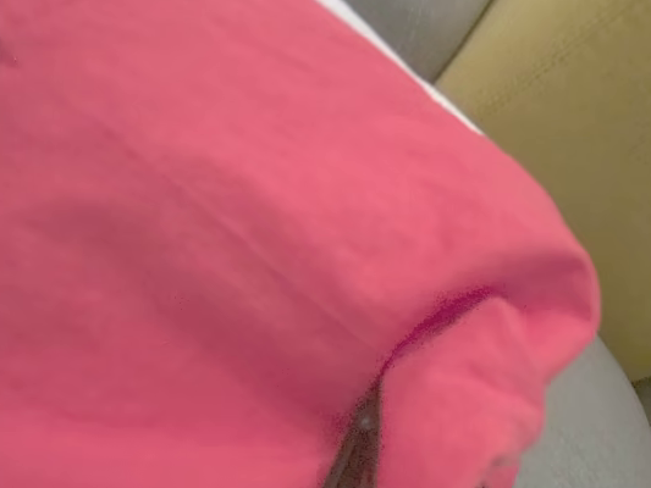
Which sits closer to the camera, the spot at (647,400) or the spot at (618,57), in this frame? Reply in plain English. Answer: Going with the spot at (618,57).
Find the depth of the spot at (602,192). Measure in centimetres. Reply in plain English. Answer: About 39.8 cm.
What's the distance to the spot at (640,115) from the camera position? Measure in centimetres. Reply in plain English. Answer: The spot at (640,115) sits about 36.5 cm away.
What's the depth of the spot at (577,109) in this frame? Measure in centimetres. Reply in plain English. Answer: 38.8 cm, roughly.
